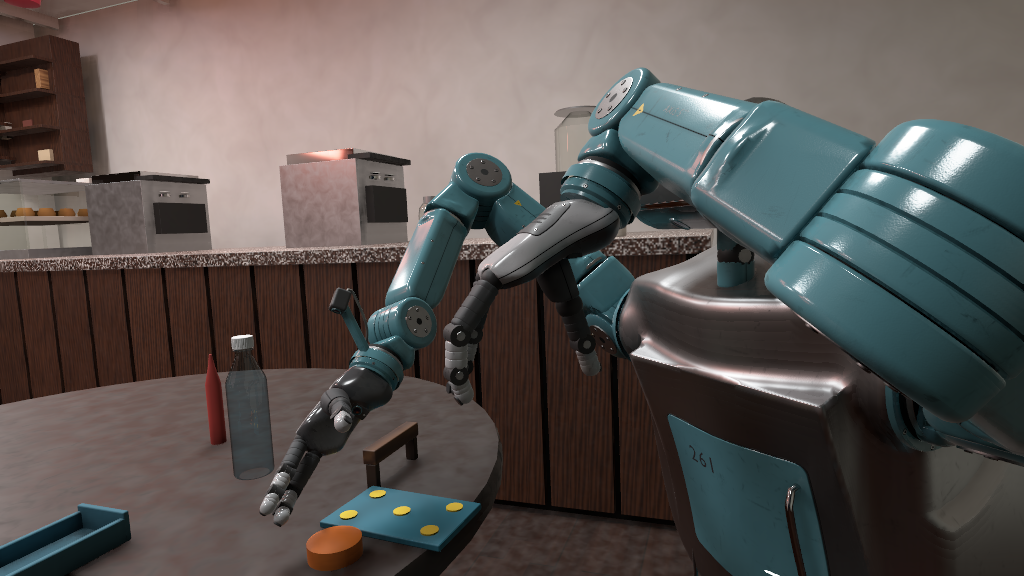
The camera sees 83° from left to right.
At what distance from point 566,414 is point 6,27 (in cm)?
652.9

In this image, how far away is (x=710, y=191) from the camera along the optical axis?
28.7 cm

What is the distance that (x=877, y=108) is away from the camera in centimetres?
343.7

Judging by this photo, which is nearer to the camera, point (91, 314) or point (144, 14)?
point (91, 314)

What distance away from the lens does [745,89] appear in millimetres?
3659

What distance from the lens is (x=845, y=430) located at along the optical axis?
0.514 meters

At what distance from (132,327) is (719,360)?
122.18 inches

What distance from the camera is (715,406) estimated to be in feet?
2.055

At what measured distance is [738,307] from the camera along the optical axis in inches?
22.72

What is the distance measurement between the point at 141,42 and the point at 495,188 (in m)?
5.869

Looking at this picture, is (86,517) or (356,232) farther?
(356,232)

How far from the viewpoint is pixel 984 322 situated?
0.631ft

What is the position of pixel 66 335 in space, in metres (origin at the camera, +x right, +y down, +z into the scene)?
(-2.342, 0.250, 3.056)

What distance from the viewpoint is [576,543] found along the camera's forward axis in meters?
2.045

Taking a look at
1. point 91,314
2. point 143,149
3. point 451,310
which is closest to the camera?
point 451,310

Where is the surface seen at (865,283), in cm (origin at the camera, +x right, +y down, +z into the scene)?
(12.5, -0.2, 20.6)

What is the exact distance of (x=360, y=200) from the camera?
3.114m

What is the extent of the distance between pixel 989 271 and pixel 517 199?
72.0 centimetres

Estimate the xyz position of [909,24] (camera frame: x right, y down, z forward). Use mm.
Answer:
(2285, -1515, 3341)

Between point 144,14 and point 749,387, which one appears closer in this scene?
point 749,387

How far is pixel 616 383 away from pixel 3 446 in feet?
5.600

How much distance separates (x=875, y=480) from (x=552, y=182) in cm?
244.4

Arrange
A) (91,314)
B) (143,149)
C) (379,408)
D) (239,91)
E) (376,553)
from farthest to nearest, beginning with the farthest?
(143,149)
(239,91)
(91,314)
(379,408)
(376,553)
